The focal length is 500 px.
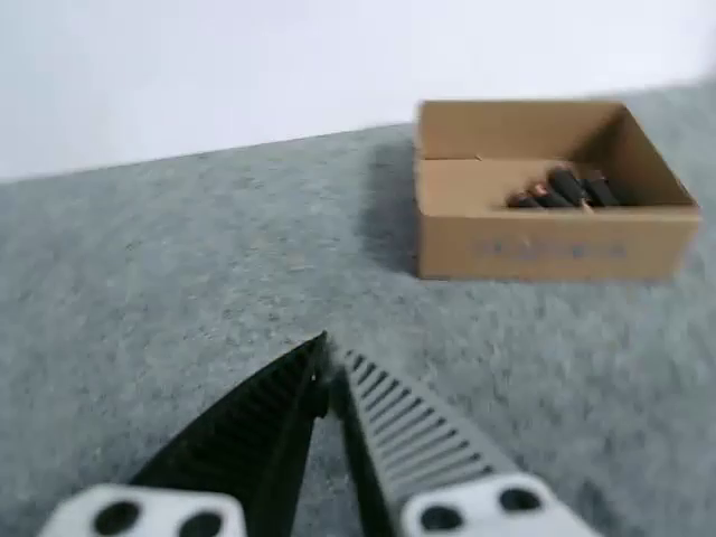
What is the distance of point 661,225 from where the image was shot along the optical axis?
278mm

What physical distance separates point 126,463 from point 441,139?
31.0 cm

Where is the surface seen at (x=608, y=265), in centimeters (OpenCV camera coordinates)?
(14.7, -0.1, 29.8)

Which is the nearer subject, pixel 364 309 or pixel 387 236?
pixel 364 309

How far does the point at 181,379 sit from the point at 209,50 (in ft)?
0.878

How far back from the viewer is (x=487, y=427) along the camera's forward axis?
235 millimetres

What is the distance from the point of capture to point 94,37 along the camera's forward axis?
1.237 ft

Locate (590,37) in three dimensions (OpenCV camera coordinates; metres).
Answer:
(0.209, -0.208, 0.457)

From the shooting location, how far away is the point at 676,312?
28.4 centimetres

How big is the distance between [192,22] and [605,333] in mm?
358

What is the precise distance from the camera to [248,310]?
297 mm

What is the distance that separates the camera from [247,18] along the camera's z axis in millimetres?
390

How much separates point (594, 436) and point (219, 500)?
0.202 meters

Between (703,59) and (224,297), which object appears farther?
(703,59)

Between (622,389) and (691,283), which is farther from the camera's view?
(691,283)

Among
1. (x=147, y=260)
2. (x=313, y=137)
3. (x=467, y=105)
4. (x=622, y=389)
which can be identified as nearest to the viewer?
(x=622, y=389)

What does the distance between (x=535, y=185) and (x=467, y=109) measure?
0.079m

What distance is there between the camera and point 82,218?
37.2 cm

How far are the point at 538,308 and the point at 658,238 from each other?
0.250 ft

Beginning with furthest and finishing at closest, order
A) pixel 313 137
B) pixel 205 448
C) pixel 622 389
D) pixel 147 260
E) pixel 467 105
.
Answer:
1. pixel 313 137
2. pixel 467 105
3. pixel 147 260
4. pixel 622 389
5. pixel 205 448

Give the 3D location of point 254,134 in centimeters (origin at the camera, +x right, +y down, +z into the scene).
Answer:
(-9.3, -11.9, 45.3)

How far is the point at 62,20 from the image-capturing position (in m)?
0.366

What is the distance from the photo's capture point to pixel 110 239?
1.152 ft
